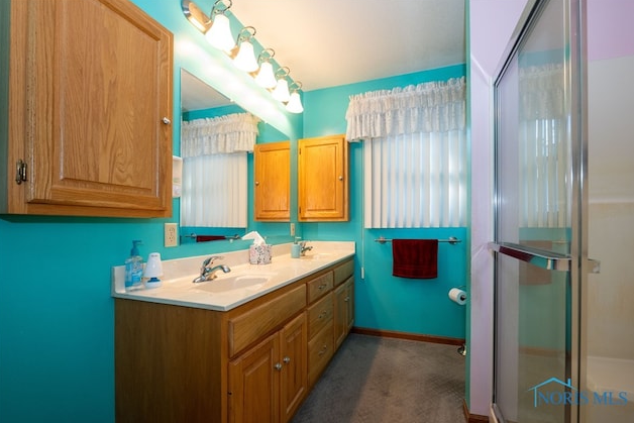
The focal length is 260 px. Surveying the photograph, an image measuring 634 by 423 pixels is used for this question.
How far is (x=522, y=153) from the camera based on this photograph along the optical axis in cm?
109

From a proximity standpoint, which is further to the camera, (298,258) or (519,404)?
(298,258)

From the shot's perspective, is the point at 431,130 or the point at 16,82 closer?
the point at 16,82

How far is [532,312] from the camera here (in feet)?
3.33

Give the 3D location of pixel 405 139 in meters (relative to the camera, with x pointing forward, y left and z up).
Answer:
(2.45, -0.83, 0.67)

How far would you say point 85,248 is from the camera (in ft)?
3.25

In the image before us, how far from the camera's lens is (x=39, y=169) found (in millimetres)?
670

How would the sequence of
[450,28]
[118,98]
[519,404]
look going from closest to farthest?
[118,98], [519,404], [450,28]

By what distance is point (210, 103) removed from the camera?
159cm

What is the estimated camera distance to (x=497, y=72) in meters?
1.28

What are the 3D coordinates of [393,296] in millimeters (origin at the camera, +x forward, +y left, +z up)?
(2497, -727, -808)

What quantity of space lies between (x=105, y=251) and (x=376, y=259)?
2.09m

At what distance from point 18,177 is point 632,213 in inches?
94.5

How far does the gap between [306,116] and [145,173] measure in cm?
211

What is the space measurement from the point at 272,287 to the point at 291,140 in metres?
1.75

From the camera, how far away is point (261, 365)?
1.10 meters

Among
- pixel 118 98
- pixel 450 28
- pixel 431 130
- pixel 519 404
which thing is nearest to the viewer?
pixel 118 98

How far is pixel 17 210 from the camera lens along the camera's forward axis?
2.15ft

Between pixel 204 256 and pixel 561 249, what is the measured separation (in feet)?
5.14

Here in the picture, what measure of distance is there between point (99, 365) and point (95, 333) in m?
0.13

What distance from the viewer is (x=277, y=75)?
2192 mm

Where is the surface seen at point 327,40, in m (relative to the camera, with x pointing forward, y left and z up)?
(2.02, -0.08, 1.32)

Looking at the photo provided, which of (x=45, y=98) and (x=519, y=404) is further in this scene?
(x=519, y=404)
